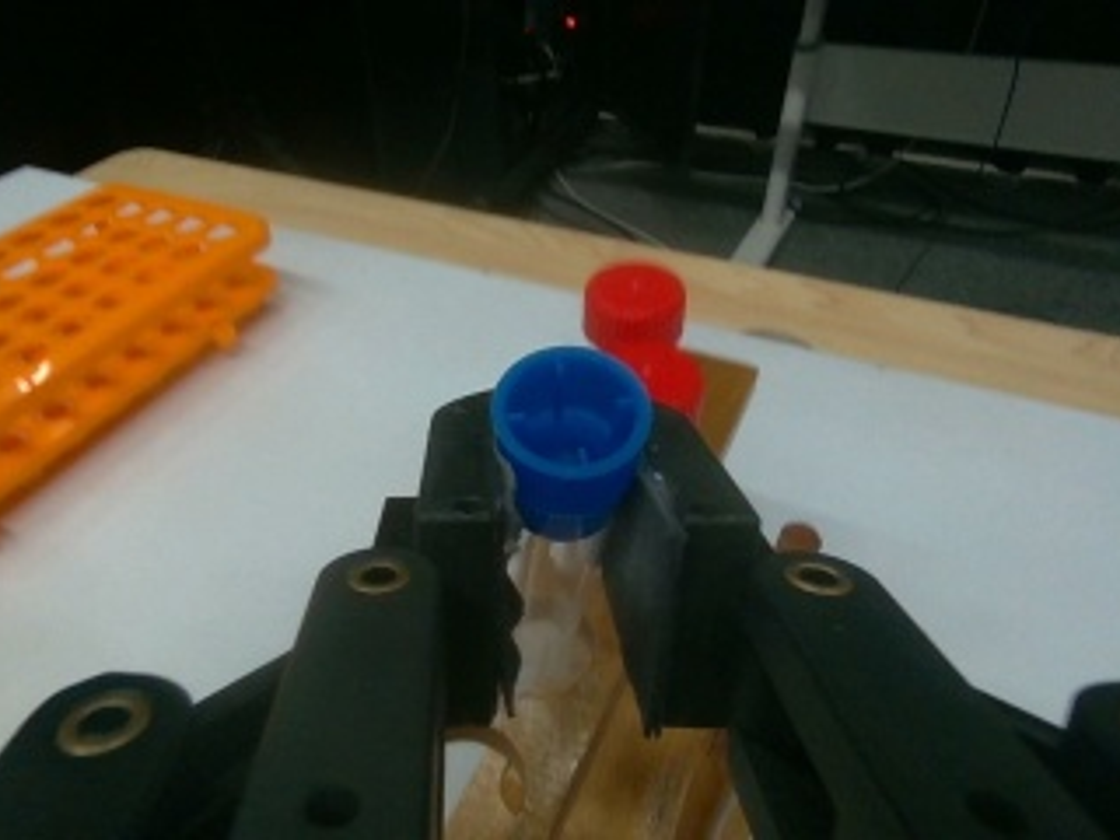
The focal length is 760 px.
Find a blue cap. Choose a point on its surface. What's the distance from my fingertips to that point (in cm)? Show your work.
Where the fingertips would meet: at (538, 463), depth ~ 11.2 cm
Blue cap: at (568, 404), depth ~ 9.2 cm
Forward = object depth - fingertip depth = 9.2 - 11.2 = -2.0 cm
Right of the fingertips ~ 0.2 cm
Down from the fingertips ~ -0.8 cm
Distance = sqrt(forward**2 + right**2 + down**2) = sqrt((-2.0)**2 + 0.2**2 + (-0.8)**2) = 2.2 cm
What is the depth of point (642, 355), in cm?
13.9
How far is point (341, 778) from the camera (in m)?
0.048
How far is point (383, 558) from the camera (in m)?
0.072
